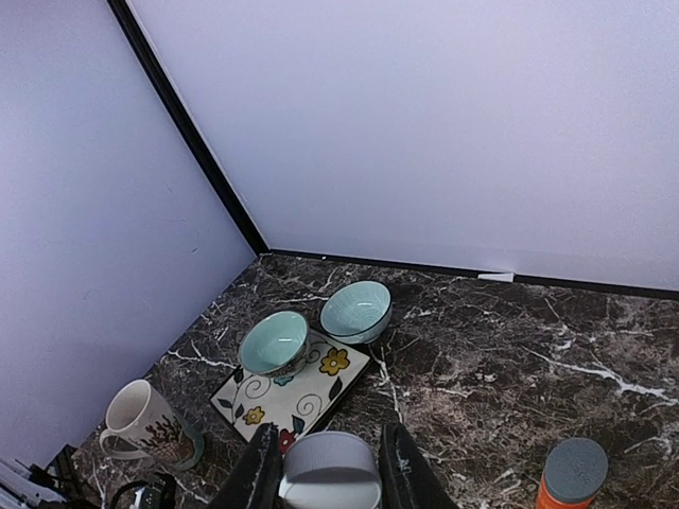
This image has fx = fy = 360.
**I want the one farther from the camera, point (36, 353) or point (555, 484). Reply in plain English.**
Of point (36, 353) and point (555, 484), the camera is farther from point (36, 353).

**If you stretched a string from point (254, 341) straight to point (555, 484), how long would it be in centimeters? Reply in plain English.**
In the real scene, point (254, 341) and point (555, 484) are separated by 46.3cm, point to point.

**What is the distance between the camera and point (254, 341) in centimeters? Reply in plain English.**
The z-distance from the camera to point (254, 341) is 55.8cm.

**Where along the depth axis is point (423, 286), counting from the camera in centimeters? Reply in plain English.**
The distance from the camera to point (423, 286) is 59.0cm.

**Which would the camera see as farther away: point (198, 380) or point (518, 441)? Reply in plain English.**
Looking at point (198, 380) and point (518, 441), the one further back is point (198, 380).

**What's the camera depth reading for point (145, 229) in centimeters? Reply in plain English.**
Point (145, 229) appears at a camera distance of 76.4cm.

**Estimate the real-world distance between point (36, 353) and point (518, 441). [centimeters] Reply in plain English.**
The distance separating point (36, 353) and point (518, 441) is roughly 86.9cm.

